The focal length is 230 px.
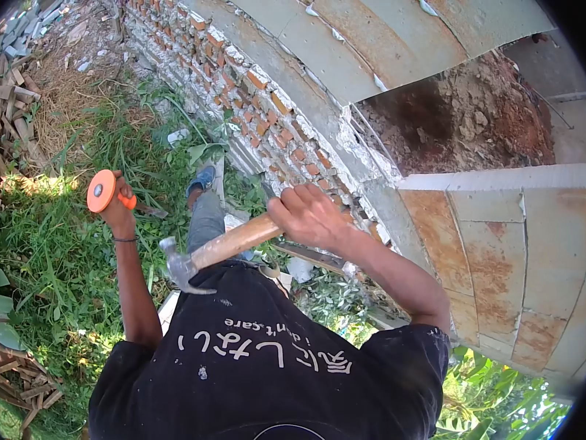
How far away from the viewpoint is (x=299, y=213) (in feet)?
0.95

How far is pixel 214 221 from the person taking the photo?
662 mm

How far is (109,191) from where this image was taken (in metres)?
0.27

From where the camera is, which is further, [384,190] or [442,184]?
[384,190]

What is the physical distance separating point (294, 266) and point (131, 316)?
1364 mm

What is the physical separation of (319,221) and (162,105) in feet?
4.68

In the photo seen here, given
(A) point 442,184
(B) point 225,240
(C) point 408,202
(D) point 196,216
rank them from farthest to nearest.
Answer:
1. (D) point 196,216
2. (C) point 408,202
3. (A) point 442,184
4. (B) point 225,240

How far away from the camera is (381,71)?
1.144 feet

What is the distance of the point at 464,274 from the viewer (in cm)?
53.8

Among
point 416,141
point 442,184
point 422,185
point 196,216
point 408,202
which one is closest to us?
point 442,184

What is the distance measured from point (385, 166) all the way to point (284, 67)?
0.40 meters

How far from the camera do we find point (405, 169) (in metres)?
0.91

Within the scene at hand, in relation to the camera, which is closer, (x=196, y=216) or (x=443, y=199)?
(x=443, y=199)

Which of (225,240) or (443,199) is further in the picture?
(443,199)

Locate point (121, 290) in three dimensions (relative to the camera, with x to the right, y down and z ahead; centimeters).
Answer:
(-29.8, 12.3, 29.4)

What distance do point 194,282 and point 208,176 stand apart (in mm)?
975

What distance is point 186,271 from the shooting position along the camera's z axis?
0.27 m

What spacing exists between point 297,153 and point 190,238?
1.508 feet

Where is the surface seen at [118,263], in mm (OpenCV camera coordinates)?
(-302, 74, 301)

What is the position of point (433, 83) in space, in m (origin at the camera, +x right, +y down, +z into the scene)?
(0.588, -0.562, 0.663)

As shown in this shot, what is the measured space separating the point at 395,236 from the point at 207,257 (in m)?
0.65

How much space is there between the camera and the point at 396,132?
38.30 inches

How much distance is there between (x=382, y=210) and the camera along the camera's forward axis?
68.4 centimetres
